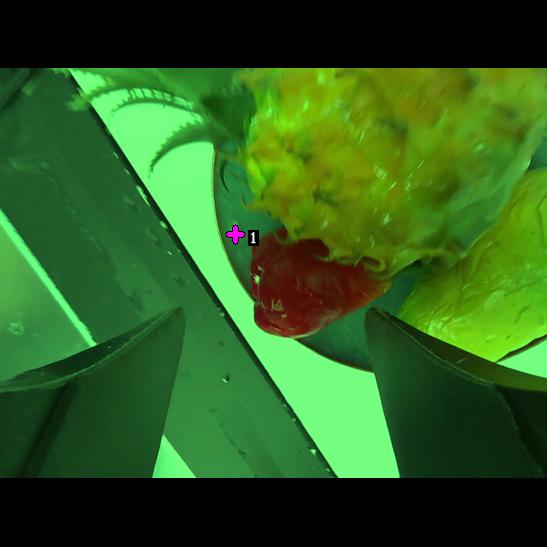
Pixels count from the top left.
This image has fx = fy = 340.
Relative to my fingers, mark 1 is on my left.
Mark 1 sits 0.21m from the camera.
